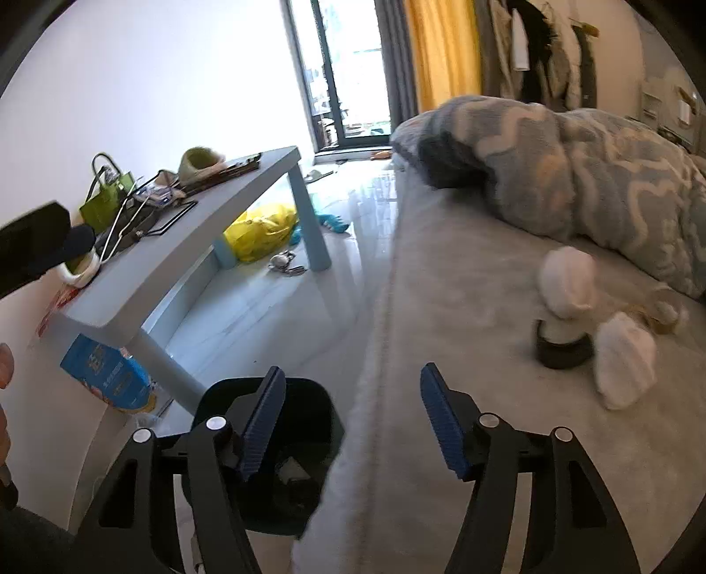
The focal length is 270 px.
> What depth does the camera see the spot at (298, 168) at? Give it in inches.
30 in
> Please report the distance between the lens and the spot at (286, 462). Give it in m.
0.50 m
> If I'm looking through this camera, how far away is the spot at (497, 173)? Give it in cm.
23 cm
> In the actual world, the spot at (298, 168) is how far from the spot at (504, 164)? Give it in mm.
684 mm
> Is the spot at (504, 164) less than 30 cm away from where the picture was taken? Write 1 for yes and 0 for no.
1
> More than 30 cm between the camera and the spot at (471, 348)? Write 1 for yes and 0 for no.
0
